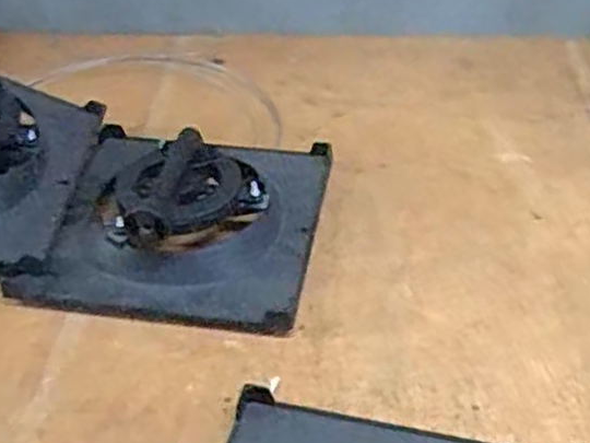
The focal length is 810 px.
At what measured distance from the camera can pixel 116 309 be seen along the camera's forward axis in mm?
829

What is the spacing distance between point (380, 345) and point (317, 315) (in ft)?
0.232

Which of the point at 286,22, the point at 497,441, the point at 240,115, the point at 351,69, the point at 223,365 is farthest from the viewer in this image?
the point at 286,22

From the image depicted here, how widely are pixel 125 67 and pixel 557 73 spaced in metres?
0.644

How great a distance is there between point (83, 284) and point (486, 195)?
1.532 ft

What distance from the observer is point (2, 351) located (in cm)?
78.9

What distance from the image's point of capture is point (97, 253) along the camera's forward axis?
0.853m

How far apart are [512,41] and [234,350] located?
745 millimetres

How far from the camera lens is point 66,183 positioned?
36.90 inches

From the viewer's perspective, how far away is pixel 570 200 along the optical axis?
3.141 feet

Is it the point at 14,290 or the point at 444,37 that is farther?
the point at 444,37

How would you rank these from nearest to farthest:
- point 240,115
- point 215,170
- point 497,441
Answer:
point 497,441, point 215,170, point 240,115

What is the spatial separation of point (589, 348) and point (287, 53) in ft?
2.241

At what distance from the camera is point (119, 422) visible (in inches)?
28.67

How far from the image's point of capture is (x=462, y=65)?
1.239m

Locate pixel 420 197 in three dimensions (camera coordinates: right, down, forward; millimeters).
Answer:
(148, -29, 959)

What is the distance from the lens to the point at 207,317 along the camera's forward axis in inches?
32.37

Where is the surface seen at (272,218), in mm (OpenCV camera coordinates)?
(-24, -4, 884)

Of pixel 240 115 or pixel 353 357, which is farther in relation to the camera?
pixel 240 115

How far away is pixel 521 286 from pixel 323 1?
2.250 feet

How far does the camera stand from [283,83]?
3.923 feet

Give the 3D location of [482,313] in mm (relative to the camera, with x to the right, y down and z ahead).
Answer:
(188, 91, 822)

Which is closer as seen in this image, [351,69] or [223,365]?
[223,365]
